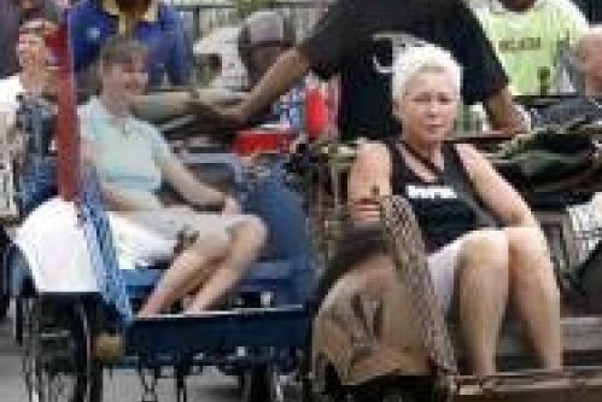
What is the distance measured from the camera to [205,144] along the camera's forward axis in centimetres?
1301

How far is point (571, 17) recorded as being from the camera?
1467cm

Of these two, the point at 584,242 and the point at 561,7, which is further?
the point at 561,7

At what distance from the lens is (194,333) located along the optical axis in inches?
459

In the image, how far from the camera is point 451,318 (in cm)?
948

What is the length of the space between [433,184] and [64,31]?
2884 millimetres

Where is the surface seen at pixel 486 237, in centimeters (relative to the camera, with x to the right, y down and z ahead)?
(57, 11, 950)

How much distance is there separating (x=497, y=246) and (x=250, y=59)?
17.1 feet

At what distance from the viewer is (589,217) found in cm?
1043

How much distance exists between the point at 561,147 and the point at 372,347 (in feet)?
4.38

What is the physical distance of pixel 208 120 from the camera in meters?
12.5

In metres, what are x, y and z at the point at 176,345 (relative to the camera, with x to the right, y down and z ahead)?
(-0.46, 0.54, 11.69)

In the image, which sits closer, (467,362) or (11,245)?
(467,362)

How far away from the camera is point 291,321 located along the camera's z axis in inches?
459

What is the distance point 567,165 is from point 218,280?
189 centimetres

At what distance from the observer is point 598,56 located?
12474 mm

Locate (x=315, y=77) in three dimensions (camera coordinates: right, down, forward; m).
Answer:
(0.06, -0.48, 12.07)

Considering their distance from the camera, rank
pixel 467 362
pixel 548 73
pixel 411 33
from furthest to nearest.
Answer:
pixel 548 73
pixel 411 33
pixel 467 362

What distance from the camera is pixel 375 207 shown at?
375 inches

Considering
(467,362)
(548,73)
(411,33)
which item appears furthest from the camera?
(548,73)

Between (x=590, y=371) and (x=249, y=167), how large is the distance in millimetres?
3435

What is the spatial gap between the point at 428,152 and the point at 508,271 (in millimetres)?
734
